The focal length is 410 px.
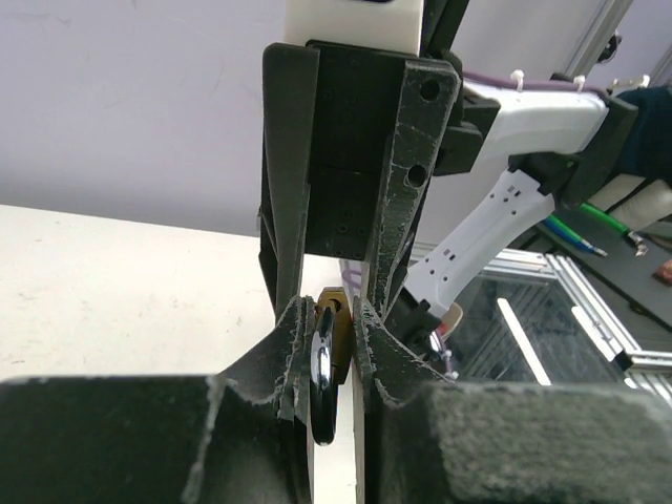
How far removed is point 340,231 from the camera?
0.684 feet

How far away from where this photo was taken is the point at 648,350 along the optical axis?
2.610 feet

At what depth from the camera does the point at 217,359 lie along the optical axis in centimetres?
54.3

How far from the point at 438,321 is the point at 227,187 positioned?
1.451ft

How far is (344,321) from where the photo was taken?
0.437ft

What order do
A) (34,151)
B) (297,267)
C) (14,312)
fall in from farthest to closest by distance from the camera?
(34,151)
(14,312)
(297,267)

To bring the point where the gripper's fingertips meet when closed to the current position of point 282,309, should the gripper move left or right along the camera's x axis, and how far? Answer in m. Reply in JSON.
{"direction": "left", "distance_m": 0.022}

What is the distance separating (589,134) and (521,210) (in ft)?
0.330

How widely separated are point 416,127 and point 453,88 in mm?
20

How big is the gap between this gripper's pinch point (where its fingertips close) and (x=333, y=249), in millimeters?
69

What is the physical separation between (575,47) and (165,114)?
0.647 metres

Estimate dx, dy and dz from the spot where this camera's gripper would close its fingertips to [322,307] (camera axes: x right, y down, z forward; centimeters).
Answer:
(-0.4, -0.2, -1.6)

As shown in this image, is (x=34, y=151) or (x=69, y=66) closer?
(x=69, y=66)

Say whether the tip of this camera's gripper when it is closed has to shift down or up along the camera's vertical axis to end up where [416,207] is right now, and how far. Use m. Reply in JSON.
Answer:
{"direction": "up", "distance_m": 0.038}

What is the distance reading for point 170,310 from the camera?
1.919 feet

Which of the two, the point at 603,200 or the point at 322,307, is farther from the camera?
the point at 603,200

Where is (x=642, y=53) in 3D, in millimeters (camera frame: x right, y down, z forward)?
(1686, -1121, 2248)

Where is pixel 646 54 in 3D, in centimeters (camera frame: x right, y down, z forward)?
(171.2, -111.7, 225.3)

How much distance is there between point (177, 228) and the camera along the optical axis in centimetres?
72.3

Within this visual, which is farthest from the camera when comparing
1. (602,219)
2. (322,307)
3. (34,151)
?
(602,219)

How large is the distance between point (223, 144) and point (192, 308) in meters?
0.275

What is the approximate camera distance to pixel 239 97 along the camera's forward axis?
634 millimetres

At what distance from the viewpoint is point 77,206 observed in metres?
0.731

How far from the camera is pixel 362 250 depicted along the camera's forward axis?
21.4 centimetres

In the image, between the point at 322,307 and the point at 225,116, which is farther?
the point at 225,116

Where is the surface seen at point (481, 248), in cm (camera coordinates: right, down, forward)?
(17.1, -0.9, 48.6)

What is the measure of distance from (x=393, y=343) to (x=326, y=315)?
3.2 cm
